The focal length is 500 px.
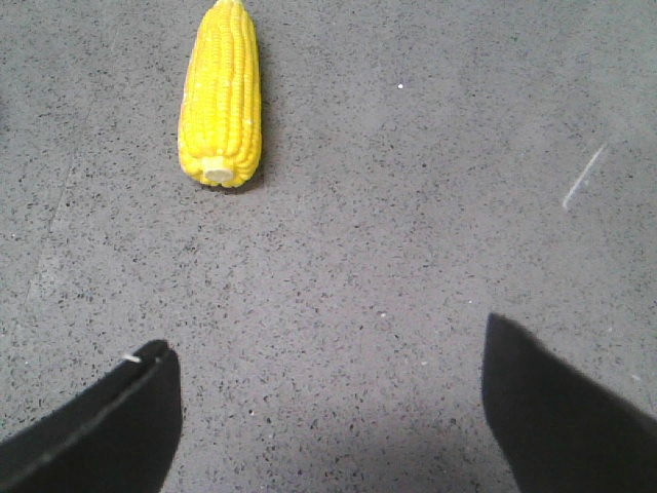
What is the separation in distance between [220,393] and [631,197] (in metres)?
0.30

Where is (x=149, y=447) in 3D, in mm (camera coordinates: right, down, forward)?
(-34, 41, 98)

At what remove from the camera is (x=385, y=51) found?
0.42 metres

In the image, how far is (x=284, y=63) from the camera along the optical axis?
1.331 ft

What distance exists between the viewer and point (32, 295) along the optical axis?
0.28m

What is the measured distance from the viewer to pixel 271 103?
380 mm

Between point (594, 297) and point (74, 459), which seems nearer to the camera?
point (74, 459)

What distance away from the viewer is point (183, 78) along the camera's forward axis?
388 millimetres

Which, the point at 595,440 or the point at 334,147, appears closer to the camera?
the point at 595,440

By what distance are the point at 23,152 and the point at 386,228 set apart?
24.5cm

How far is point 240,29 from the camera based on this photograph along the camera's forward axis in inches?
14.29

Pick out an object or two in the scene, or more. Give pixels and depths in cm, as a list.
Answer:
- corn [220, 93]: 31.7 cm

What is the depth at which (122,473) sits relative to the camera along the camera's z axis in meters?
0.09

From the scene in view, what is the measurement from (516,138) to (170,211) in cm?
25.3

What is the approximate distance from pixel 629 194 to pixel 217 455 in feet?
1.03

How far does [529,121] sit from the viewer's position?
38.7 cm

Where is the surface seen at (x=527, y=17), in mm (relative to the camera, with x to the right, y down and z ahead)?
(183, -196, 462)

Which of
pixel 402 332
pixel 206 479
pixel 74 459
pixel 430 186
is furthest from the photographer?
pixel 430 186
